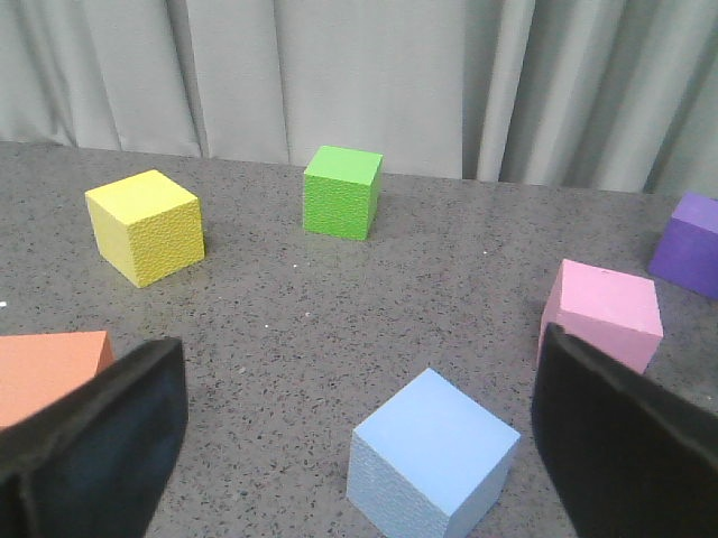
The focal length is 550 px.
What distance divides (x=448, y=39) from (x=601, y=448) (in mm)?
507

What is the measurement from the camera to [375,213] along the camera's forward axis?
0.547 m

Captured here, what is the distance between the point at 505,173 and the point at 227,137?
32.4 cm

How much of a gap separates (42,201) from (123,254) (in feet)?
0.527

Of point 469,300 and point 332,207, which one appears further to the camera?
point 332,207

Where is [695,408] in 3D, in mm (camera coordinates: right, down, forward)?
(46, 23, 76)

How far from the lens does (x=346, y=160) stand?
0.503m

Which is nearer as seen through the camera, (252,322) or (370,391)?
(370,391)

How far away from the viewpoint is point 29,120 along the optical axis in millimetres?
597

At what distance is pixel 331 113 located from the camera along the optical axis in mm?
593

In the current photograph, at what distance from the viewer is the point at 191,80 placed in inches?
22.54

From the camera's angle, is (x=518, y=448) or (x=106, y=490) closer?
(x=106, y=490)

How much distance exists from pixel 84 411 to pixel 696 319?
1.601 ft

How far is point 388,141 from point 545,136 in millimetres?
174

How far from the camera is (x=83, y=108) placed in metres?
0.594

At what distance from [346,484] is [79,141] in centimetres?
49.5

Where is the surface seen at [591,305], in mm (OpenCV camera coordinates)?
(152, 40, 362)

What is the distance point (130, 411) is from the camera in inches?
3.25

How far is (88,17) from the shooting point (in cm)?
52.5

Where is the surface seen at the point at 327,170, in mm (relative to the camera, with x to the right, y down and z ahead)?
(-29, -65, 484)

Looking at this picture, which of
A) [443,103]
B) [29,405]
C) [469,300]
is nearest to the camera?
[29,405]

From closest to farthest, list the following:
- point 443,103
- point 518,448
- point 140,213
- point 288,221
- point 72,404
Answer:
point 72,404 < point 518,448 < point 140,213 < point 288,221 < point 443,103

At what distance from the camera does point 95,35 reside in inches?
21.04
